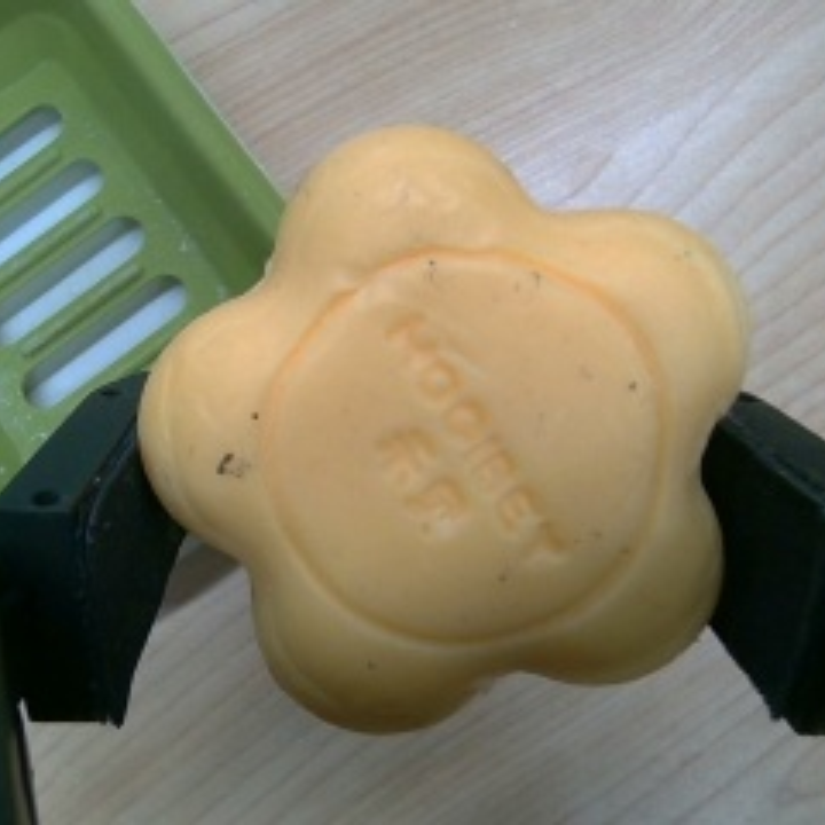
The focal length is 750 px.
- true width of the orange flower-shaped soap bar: 5 cm.
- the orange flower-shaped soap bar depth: 6 cm.
